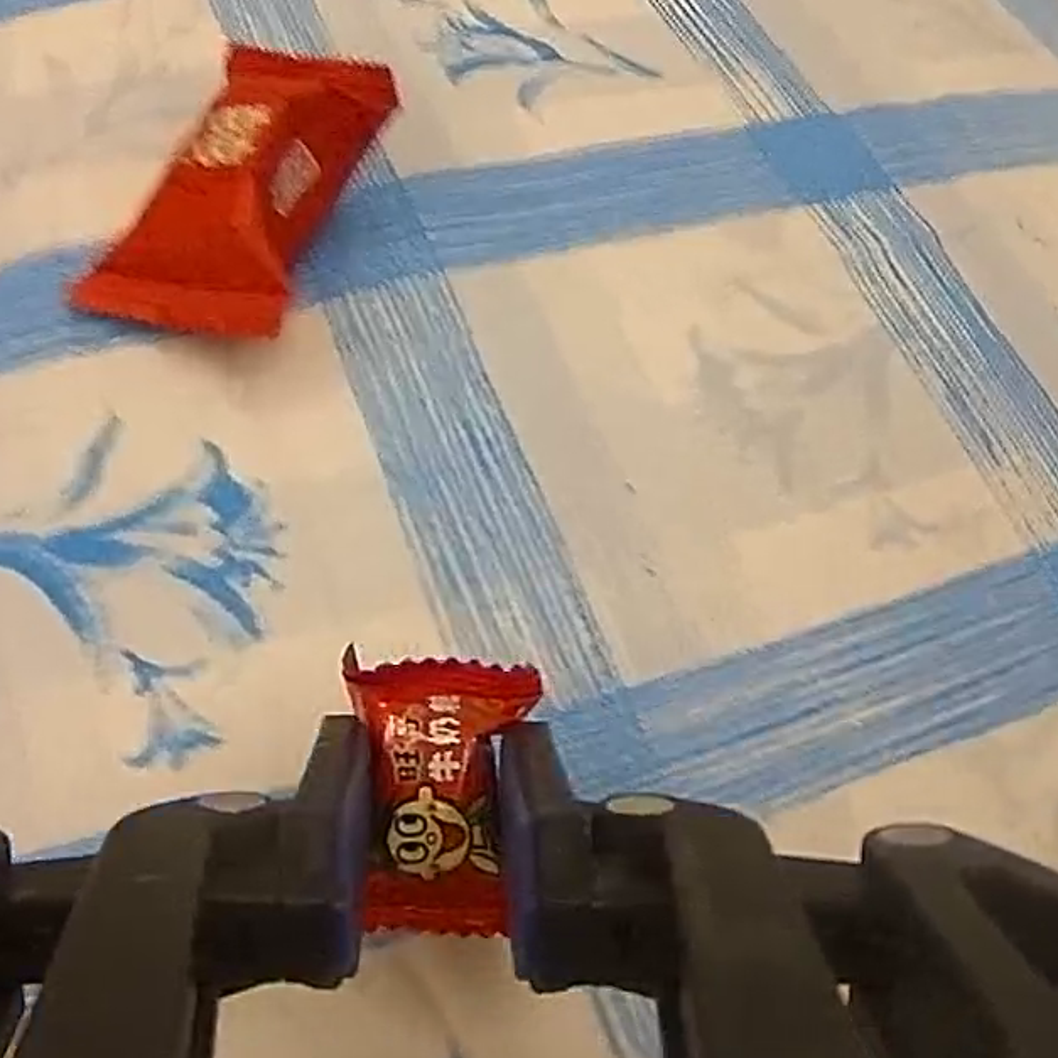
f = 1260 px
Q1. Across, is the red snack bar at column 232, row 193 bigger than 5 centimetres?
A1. no

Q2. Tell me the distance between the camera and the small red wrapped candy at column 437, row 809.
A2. Its depth is about 14.4 centimetres.

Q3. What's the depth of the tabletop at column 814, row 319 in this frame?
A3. Maybe 24.9 centimetres.

